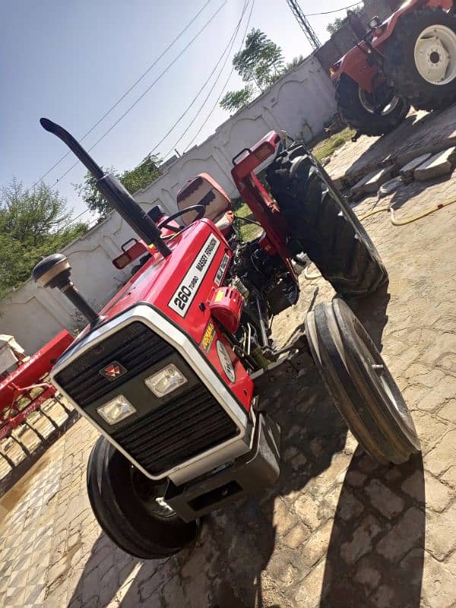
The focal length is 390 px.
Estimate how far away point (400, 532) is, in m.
1.622
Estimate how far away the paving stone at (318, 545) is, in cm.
186.4
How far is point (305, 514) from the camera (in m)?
2.055
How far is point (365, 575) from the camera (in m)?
1.598
